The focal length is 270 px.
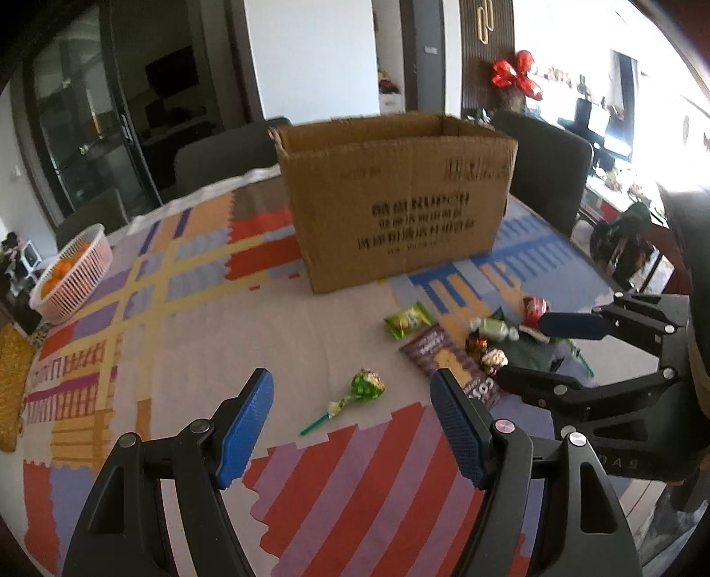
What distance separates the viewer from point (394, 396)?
210mm

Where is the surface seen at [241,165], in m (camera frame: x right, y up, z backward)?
(-0.307, 0.380, -0.645)

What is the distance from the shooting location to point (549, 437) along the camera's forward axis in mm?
163

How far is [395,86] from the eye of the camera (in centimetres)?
270.5

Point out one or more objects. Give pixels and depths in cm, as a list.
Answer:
- lollipop [365, 385]: 19.5 cm

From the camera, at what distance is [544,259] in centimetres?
30.2

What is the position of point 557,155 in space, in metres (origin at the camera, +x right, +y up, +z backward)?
(0.567, 0.404, -0.509)

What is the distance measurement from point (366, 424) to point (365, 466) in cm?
3.4

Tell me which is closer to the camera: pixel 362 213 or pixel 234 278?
pixel 362 213

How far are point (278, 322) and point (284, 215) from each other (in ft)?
0.706

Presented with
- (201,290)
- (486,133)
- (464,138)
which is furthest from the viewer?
(201,290)

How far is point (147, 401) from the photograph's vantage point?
0.212m

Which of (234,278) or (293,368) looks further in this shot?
(234,278)

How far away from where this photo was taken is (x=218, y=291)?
0.309 meters

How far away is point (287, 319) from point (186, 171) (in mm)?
649

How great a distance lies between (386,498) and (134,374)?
0.291 metres

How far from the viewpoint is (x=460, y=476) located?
0.159m

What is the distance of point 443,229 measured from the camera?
0.861 ft
